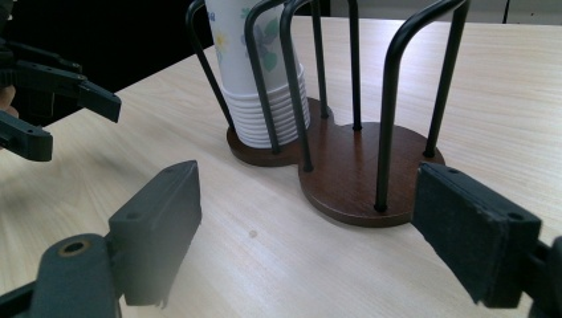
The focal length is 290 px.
### please estimate depth for the point at (395, 69)
[centimeters]
12.0 centimetres

### Which of the point at (259, 206) and the point at (195, 298) is at the front, depth-wise?
the point at (195, 298)

### How much extra distance from the camera does the point at (337, 80) have compared with the point at (381, 154) in centimeters?
20.2 centimetres

